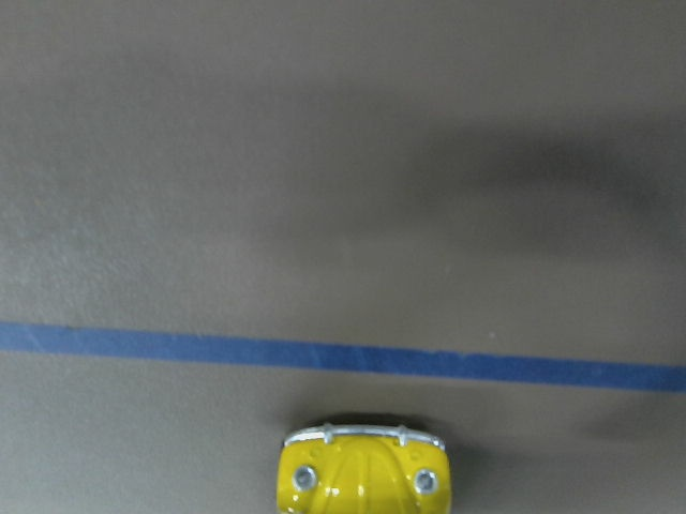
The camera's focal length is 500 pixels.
[request] The surface at (x=621, y=180) is how far from the surface at (x=249, y=233)? (Unit: meters)
[reply] Around 0.073 m.
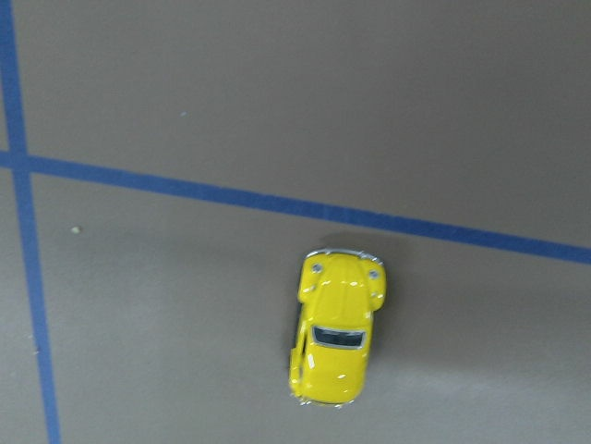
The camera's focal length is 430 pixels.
[request] The surface at (x=277, y=110) is how far from the surface at (x=548, y=178)? (Unit: meters)
[reply] Around 0.149 m.
